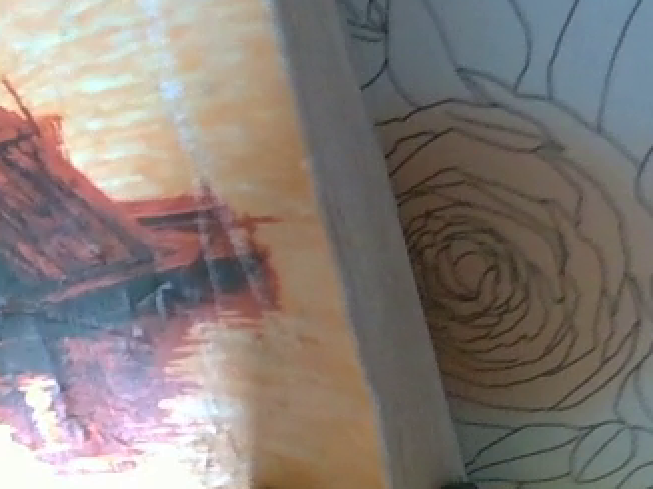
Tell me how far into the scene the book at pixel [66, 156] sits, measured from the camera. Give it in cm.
~8.1cm
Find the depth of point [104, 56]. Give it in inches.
~2.9in
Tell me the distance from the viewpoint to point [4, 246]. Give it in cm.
~8.9cm
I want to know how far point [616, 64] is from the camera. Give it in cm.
~7.0cm
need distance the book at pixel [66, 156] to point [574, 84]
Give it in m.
~0.051m
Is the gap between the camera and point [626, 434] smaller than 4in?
yes
